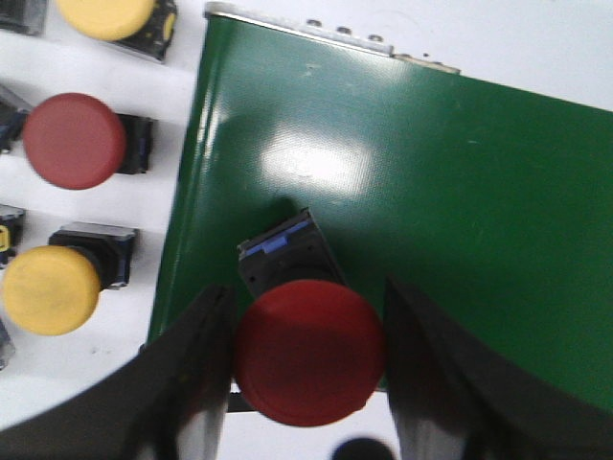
How far is it from the green conveyor belt located at 460,200 over to point 48,170? No need to be exact.
Answer: 0.17 m
How far is it from point 121,45 over to the red mushroom-head push button located at 308,349? No need to be exact.
Answer: 0.18 m
How far is it from point 537,168 over to point 35,388? No need to be exact.
Answer: 0.29 m
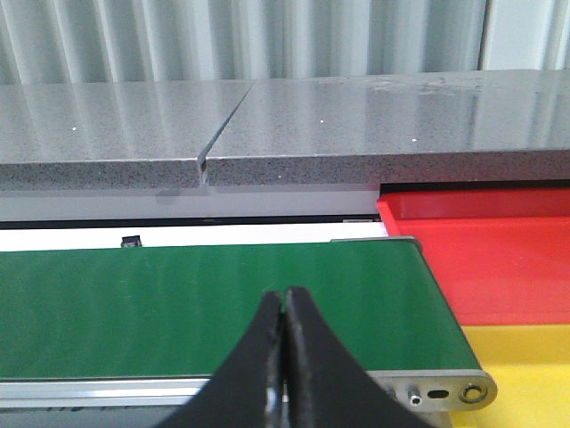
How far is it from the yellow tray located at 525,366 over to the red tray located at 484,250? No need to be exact.
Answer: 0.17 m
How far is it from point 246,198 over to point 228,362? No need to be exact.
Answer: 0.49 m
How far is it from point 243,218 over to point 139,69? No need to be exact.
Answer: 0.60 m
